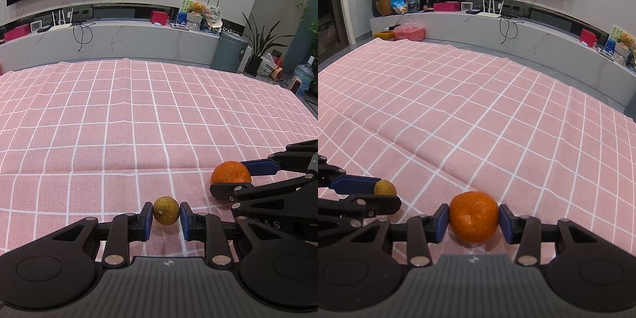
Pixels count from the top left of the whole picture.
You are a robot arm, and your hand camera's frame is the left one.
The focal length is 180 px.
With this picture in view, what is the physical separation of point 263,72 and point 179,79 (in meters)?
1.950

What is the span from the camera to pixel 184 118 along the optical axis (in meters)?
0.289

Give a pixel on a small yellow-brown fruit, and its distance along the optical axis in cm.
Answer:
(166, 213), 15.2 cm

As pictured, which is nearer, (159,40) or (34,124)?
(34,124)

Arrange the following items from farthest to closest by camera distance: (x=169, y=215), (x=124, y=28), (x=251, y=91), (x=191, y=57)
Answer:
(x=191, y=57), (x=124, y=28), (x=251, y=91), (x=169, y=215)

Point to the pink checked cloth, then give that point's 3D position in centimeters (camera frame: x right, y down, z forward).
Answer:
[119, 137], at (-5.4, -2.9, 24.1)

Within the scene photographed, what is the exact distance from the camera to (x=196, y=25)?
1.311m

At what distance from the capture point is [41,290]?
34mm

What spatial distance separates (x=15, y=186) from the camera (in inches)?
6.70

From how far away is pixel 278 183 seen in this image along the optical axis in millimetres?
113

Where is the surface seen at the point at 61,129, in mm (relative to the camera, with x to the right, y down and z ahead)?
(-142, -42, 236)

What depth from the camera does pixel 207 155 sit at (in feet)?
0.800

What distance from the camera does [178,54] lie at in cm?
141.7

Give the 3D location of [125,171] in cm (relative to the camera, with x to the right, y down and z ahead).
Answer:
(-3.8, 1.4, 20.9)

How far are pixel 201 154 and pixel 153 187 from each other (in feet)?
0.279

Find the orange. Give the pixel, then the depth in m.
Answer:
[230,171], 0.184 m

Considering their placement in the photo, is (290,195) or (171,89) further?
(171,89)

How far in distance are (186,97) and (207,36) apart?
1.387m

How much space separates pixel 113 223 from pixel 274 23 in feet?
7.655

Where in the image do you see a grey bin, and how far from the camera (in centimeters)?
(231, 51), 121.7 centimeters

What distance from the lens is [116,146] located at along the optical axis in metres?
0.230
